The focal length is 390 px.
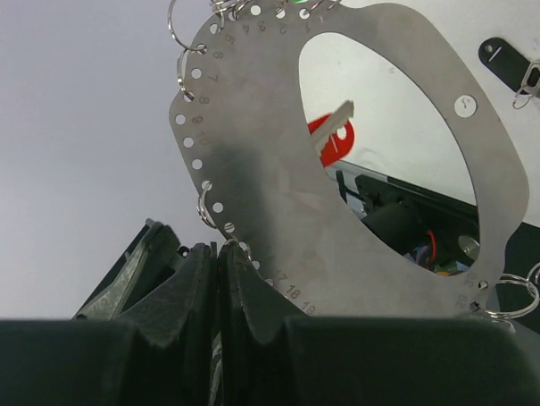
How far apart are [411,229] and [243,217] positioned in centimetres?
35.3

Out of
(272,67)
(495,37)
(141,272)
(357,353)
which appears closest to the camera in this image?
(357,353)

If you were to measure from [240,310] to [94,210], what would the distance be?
595 mm

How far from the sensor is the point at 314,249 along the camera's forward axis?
169 mm

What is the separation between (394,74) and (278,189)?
293mm

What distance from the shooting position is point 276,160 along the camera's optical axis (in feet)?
0.507

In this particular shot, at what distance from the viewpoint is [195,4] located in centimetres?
58.5

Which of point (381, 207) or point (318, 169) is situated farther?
point (381, 207)

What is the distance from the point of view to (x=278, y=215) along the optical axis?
0.522 ft

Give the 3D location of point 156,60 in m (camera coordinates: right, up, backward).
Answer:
(-0.175, 0.220, -0.580)

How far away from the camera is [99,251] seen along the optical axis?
0.622m

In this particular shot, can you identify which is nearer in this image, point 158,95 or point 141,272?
point 141,272

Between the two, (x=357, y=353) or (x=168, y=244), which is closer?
(x=357, y=353)

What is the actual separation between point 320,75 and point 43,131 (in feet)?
1.336

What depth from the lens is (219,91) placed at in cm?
14.4

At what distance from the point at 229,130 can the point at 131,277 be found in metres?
0.077

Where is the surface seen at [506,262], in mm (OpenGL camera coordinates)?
(224, -57, -396)

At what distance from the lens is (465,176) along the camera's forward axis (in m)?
0.388

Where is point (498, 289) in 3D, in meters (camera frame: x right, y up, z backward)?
(0.236, -0.090, -0.431)

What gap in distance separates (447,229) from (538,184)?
12.6cm

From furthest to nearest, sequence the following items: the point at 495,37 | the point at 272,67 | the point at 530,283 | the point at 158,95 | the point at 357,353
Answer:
the point at 158,95 → the point at 530,283 → the point at 495,37 → the point at 272,67 → the point at 357,353

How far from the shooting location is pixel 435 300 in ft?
0.642

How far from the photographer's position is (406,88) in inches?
15.39
